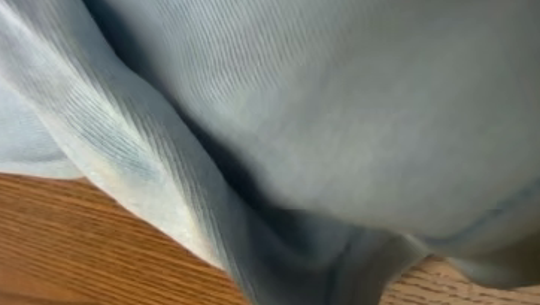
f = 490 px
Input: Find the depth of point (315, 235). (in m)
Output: 0.108 meters
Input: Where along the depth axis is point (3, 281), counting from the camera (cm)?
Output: 22.8 centimeters
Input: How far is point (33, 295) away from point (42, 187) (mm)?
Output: 68 millimeters
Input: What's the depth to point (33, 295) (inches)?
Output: 8.6 inches
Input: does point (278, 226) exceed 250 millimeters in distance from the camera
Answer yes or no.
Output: no
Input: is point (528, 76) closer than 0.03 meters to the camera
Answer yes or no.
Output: no
